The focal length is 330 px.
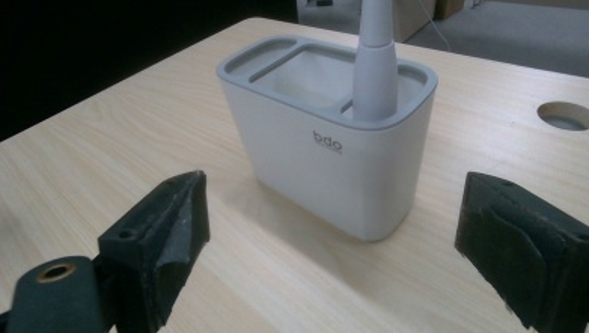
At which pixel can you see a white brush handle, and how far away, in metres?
(375,56), 0.149 metres

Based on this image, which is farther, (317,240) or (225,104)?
(225,104)

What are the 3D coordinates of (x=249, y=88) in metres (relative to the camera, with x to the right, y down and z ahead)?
(-0.029, -0.051, 0.213)

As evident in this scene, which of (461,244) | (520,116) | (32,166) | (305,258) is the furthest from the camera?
(32,166)

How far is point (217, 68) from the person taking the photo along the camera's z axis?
0.24 metres

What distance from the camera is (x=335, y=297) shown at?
0.22 metres

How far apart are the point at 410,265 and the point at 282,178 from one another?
115mm

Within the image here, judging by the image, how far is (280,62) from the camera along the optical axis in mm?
243

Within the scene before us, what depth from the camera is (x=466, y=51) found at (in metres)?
1.56

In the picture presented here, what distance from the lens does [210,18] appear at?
112.3 centimetres

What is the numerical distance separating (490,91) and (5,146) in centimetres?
59.3

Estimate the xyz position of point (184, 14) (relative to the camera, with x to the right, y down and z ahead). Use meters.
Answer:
(-0.345, -0.478, 1.032)

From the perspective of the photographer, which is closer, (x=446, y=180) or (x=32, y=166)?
(x=446, y=180)

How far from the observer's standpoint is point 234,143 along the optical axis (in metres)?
0.35

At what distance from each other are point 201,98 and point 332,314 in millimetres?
328

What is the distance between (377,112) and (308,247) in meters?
0.13

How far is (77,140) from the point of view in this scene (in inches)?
16.10

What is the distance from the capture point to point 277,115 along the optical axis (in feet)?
0.68
